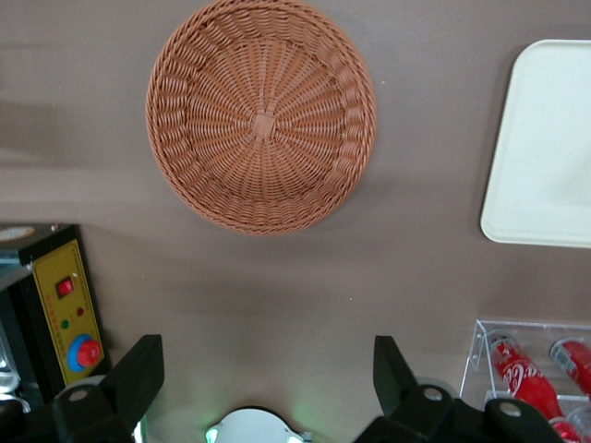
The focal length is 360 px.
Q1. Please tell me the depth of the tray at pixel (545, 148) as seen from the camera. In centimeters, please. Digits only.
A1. 47.9

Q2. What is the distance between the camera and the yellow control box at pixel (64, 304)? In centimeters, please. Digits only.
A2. 54.2

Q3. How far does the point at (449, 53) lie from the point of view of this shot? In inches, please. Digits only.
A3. 17.8

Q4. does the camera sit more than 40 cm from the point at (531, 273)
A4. Yep.

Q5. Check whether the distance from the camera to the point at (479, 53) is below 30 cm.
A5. Nope.

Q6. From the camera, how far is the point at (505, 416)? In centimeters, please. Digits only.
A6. 9.2

